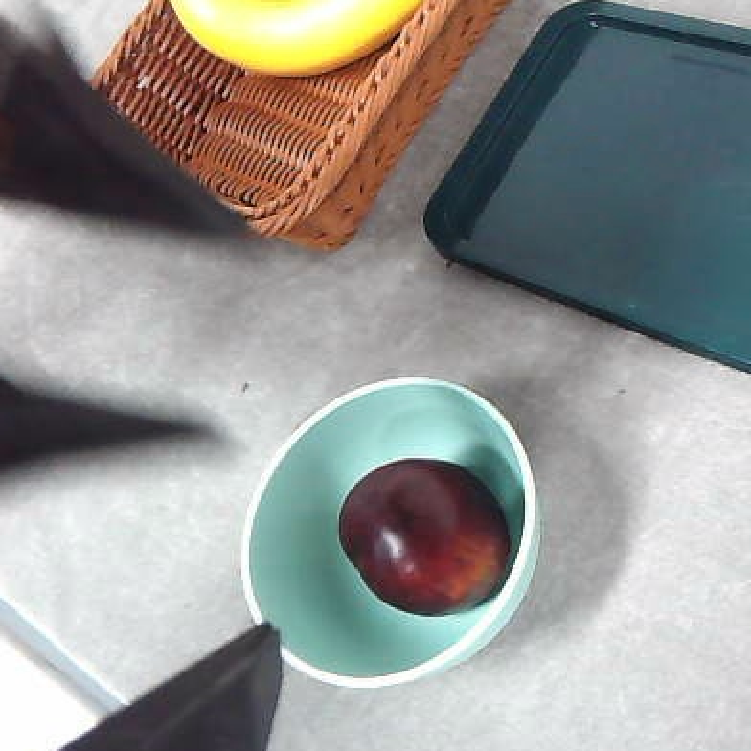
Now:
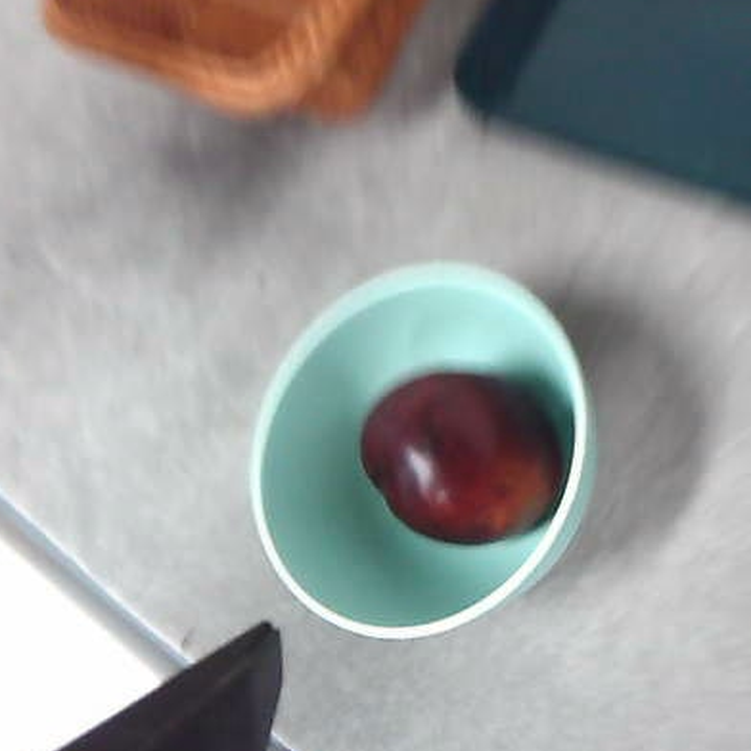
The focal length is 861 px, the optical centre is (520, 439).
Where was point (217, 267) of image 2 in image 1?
[203, 372]
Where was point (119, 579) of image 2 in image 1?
[93, 653]
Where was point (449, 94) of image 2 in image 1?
[417, 235]
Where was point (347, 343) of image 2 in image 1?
[330, 435]
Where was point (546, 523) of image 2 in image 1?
[497, 594]
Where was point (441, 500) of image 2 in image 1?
[409, 571]
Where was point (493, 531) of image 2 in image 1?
[450, 600]
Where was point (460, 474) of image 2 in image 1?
[426, 548]
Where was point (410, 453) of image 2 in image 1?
[385, 528]
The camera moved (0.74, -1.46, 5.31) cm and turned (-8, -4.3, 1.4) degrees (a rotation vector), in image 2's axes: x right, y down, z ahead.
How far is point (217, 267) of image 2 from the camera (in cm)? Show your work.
Match in image 1: (203, 372)
Lens distortion: small
Without the rotation = (203, 372) rotated by (8, 4.3, -1.4) degrees = (266, 259)
Parallax in x = 266 - 217 = 49 px
Pixels from centre = 266 - 520 = -254 px
Depth = (focal length · move right - pixels from centre · move ahead) / parallax = (861 · 0.74 - (-254) · 5.31) / 49 = (637.14 - (-1348.74)) / 49 = 1985.88 / 49 = 40.5 cm
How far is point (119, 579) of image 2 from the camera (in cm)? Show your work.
Match in image 1: (93, 653)
Lens distortion: small
Without the rotation = (93, 653) rotated by (8, 4.3, -1.4) degrees = (184, 533)
Parallax in x = 184 - 119 = 65 px
Pixels from centre = 184 - 520 = -336 px
Depth = (focal length · move right - pixels from centre · move ahead) / parallax = (861 · 0.74 - (-336) · 5.31) / 65 = (637.14 - (-1784.16)) / 65 = 2421.3 / 65 = 37.3 cm
